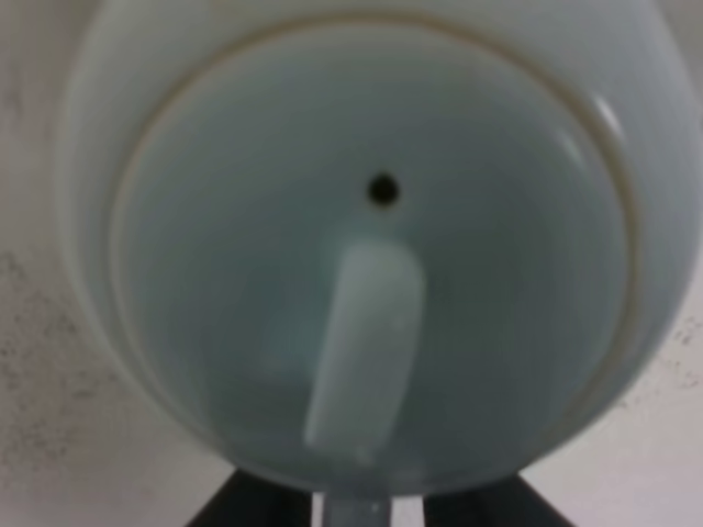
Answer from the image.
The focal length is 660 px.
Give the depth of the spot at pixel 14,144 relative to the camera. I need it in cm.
About 13.4 centimetres

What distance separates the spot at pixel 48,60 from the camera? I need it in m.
About 0.126 metres

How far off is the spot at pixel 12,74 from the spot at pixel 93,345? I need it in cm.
About 6.2 centimetres

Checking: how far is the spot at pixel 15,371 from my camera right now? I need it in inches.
About 6.3 inches

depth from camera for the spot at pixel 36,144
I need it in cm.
About 13.4 centimetres

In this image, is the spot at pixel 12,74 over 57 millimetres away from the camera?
Yes

